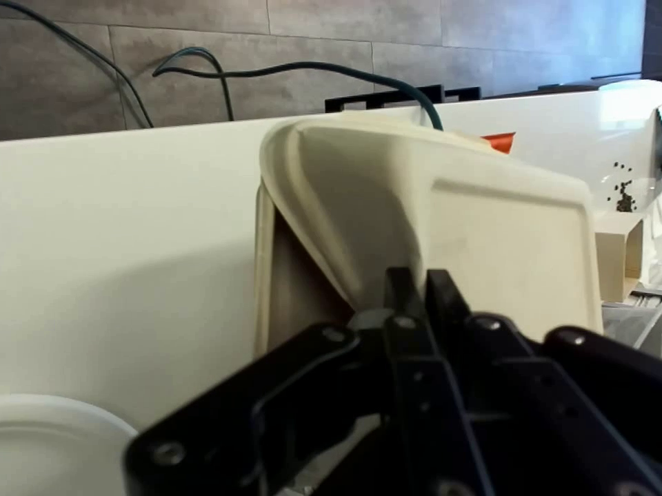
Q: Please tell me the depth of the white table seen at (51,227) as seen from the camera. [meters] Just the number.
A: 0.256
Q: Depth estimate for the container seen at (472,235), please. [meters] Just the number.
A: 0.192
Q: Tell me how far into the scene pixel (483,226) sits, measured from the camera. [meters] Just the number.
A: 0.197
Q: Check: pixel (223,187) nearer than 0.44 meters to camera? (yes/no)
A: yes
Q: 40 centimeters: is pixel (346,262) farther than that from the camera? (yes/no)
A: no
